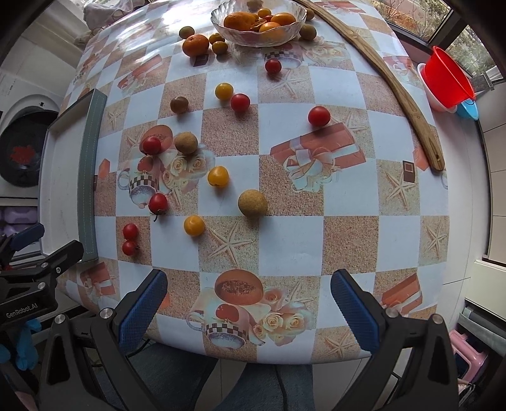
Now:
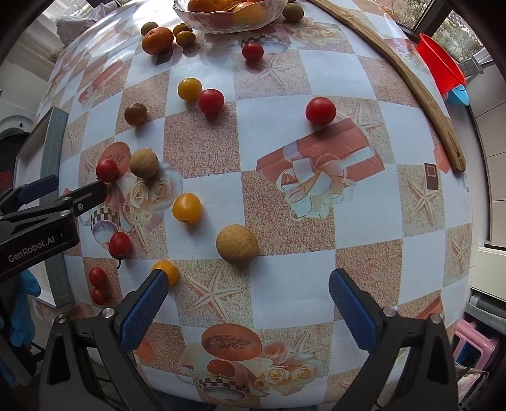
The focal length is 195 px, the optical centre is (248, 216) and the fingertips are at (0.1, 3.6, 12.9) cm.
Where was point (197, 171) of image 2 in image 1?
[227, 152]
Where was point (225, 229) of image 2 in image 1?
[245, 191]
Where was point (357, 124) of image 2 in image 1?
[347, 127]
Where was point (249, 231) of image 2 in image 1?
[262, 194]
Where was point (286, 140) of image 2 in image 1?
[293, 135]
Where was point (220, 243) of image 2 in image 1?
[241, 200]
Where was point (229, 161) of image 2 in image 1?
[250, 147]
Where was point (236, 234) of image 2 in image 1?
[253, 194]
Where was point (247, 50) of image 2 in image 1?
[269, 65]
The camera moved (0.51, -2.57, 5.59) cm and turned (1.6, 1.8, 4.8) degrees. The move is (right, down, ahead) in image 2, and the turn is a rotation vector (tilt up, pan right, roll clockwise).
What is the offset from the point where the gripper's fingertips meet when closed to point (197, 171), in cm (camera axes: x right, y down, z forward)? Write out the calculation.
Same point in image 1: (227, 152)
Lens distortion: small
With the camera's turn undone = (227, 152) rotated by (-1.6, -1.8, -4.8) degrees = (216, 160)
Parallax in x = 216 - 197 = 19 px
Pixels from centre = 216 - 248 = -32 px
Depth = (focal length * move right - pixels from centre * move ahead) / parallax = (195 * 0.51 - (-32) * 5.59) / 19 = (99.45 - (-178.88)) / 19 = 278.33 / 19 = 14.6 cm
Right of the camera ~ -3.9 cm
Down from the camera ~ -3.5 cm
Offset = (right, down, depth) - fingertips = (-3.9, -3.5, 14.6) - (0.1, 3.6, 12.9) = (-4.0, -7.1, 1.7) cm
Between the fingers? no
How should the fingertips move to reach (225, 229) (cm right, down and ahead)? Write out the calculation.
Same point in image 1: (245, 191)
Lens distortion: small
With the camera's turn undone = (245, 191) rotated by (-1.6, -1.8, -4.8) degrees = (237, 197)
Parallax in y = 197 - 229 = -32 px
Pixels from centre = 197 - 216 = -19 px
Depth = (focal length * move down - pixels from centre * move ahead) / parallax = (195 * (-2.57) - (-19) * 5.59) / (-32) = (-501.15 - (-106.21)) / (-32) = -394.94 / (-32) = 12.3 cm
Right of the camera = (x - centre x) * depth / focal length = (225 - 248) * 12.3 / 195 = -1.5 cm
Down from the camera = (y - centre y) * depth / focal length = (229 - 216) * 12.3 / 195 = 0.8 cm
Offset = (right, down, depth) - fingertips = (-1.5, 0.8, 12.3) - (0.1, 3.6, 12.9) = (-1.6, -2.8, -0.6) cm
Between the fingers? no
